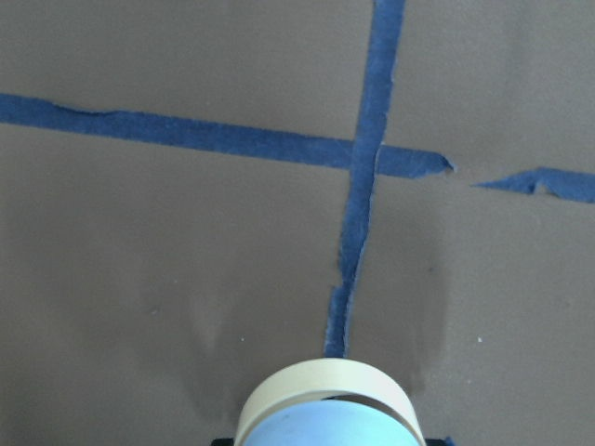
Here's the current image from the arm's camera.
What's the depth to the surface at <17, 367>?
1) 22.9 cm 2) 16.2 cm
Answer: 2)
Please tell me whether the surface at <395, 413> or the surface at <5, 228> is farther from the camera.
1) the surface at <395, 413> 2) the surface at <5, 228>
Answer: 2)
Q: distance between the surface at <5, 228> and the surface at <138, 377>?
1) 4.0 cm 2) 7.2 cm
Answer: 2)
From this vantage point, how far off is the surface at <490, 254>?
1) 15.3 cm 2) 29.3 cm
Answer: 1)
